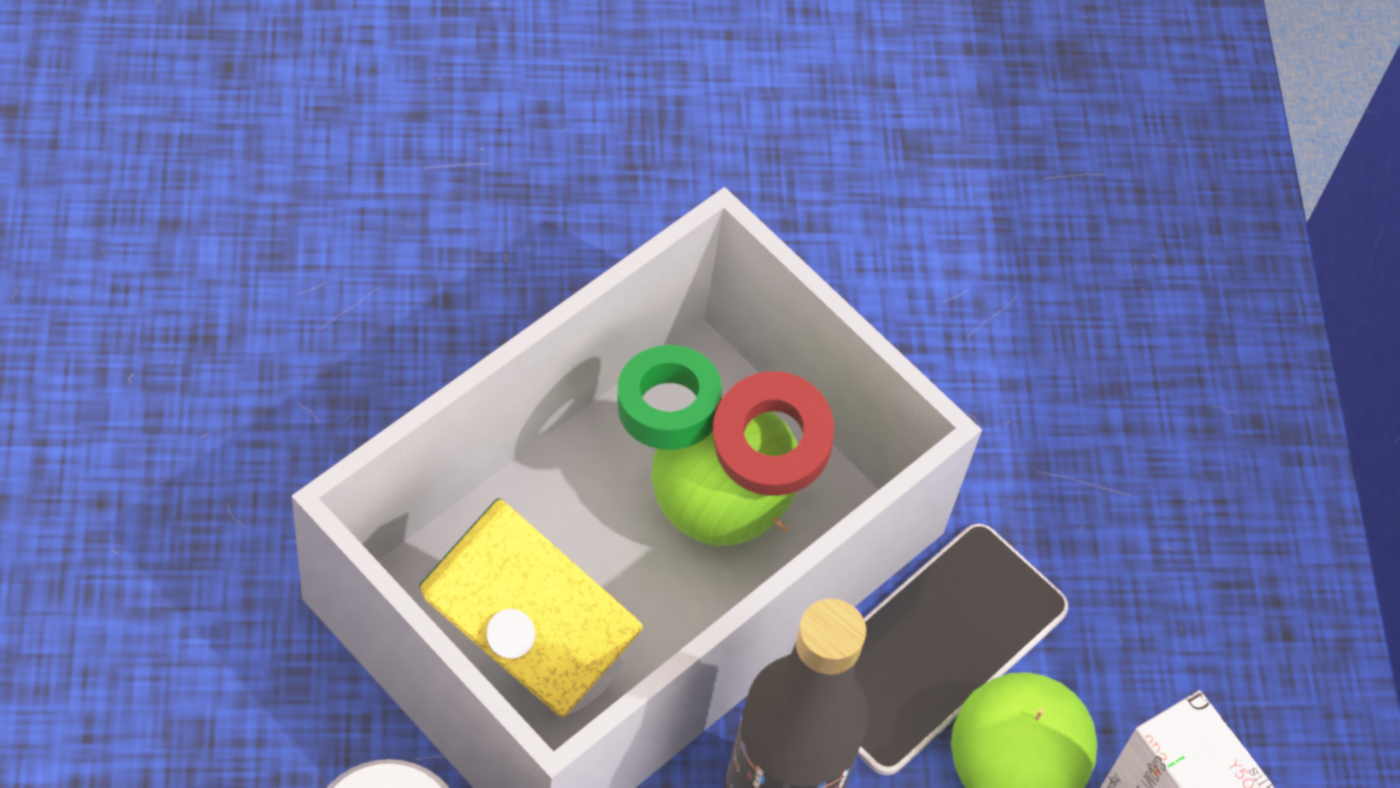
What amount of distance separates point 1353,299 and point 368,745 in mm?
858

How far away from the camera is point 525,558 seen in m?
1.32

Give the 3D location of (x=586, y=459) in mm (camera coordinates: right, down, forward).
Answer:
(-64, 37, 1464)

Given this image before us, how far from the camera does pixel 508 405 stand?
1.40 meters

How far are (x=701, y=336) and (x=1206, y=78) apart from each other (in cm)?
38.7

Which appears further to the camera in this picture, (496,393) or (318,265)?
(318,265)

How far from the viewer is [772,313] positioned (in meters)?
1.45

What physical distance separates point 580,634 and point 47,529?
313 mm

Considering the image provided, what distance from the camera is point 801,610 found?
1357 millimetres

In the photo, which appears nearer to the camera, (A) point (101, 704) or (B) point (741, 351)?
(A) point (101, 704)

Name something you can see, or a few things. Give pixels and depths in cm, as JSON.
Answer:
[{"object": "phone", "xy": [948, 641], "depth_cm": 142.0}]

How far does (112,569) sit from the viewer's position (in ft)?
4.61

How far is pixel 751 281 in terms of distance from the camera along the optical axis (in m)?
1.44

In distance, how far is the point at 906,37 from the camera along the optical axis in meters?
1.64

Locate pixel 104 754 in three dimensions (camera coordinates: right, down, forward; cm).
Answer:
(-31.2, 18.9, 135.3)

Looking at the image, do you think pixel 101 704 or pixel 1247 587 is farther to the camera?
pixel 1247 587

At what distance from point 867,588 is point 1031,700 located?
0.13 meters

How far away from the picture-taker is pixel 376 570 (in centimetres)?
128.8
